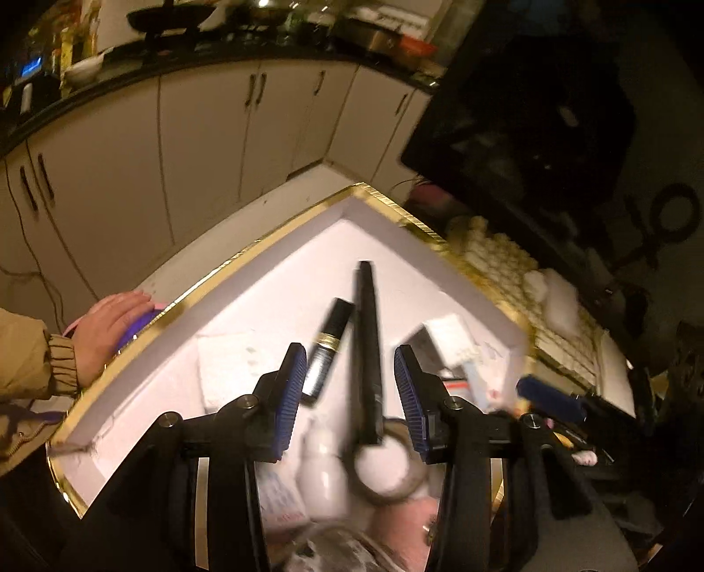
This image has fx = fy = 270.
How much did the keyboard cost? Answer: Can't tell from the photo.
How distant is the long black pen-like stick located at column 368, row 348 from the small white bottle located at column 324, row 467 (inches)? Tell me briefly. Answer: Close to 3.1 inches.
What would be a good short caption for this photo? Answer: Gripper over a box of odds and ends
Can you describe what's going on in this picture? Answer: A black two-fingered gripper hovers over a white, gold-edged box holding assorted small items, with a person's hand at its left side, a keyboard and dark screen on the right, and kitchen cabinets behind.
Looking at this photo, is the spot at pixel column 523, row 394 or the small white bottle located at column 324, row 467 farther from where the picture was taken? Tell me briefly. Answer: Probably the spot at pixel column 523, row 394.
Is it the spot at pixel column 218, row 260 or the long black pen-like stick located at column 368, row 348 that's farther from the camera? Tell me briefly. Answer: I'd go with the spot at pixel column 218, row 260.
